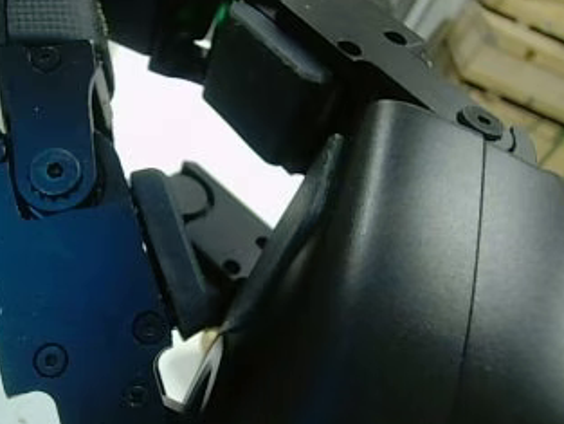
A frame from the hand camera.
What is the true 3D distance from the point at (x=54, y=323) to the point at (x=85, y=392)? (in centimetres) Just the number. 1.0
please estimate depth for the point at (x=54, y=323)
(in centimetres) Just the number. 6.8
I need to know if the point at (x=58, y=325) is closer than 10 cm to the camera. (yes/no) yes
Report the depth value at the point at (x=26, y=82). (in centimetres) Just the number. 7.0
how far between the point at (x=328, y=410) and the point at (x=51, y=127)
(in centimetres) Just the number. 5.0
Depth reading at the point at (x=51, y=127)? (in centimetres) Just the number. 7.0
